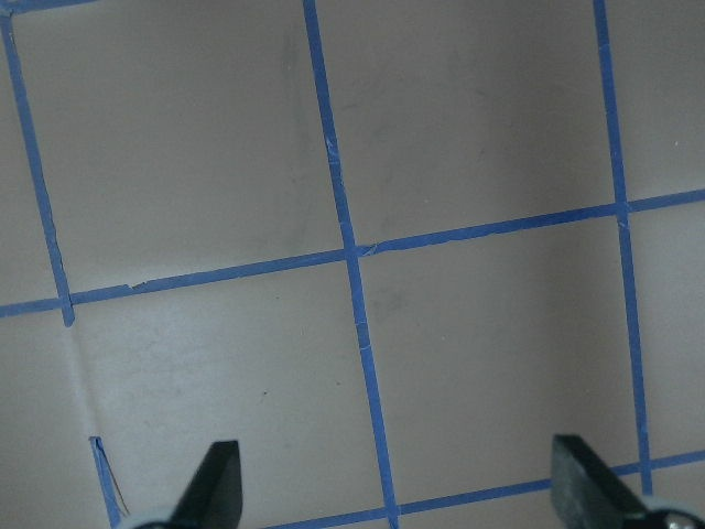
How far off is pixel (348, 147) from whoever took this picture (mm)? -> 430 millimetres.
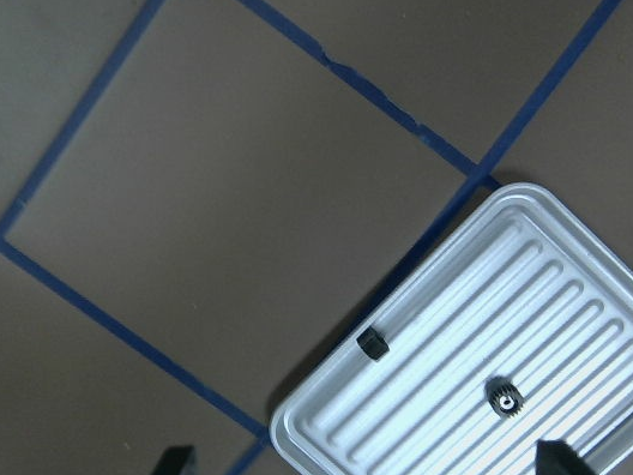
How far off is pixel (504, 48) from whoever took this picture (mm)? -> 364 millimetres.
